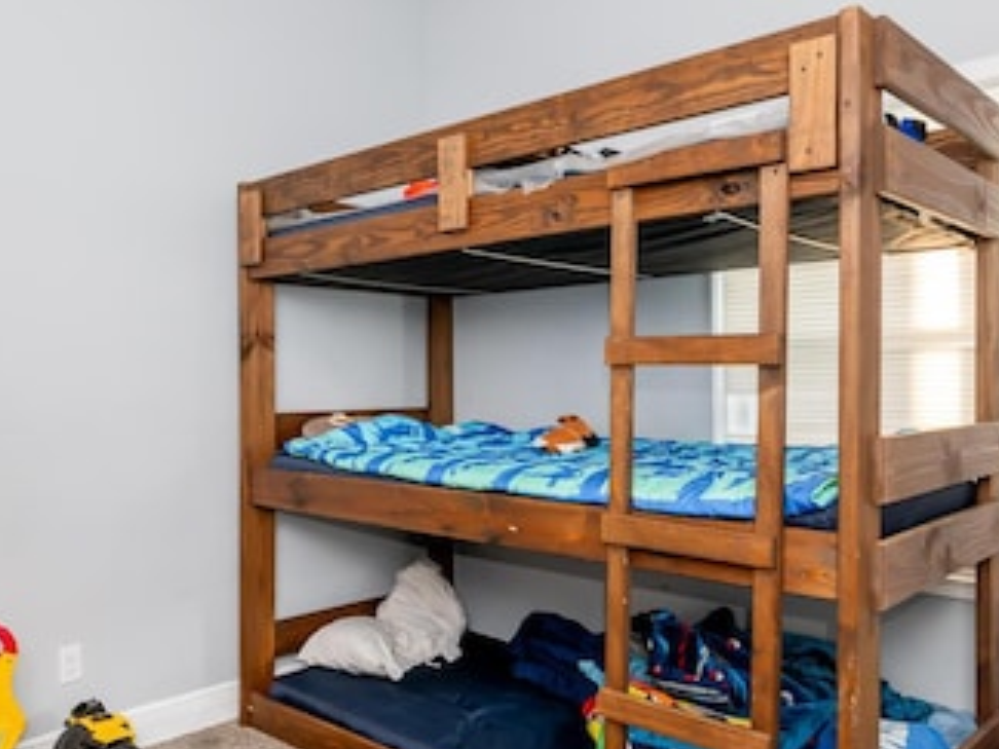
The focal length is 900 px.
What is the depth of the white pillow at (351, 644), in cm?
286.3
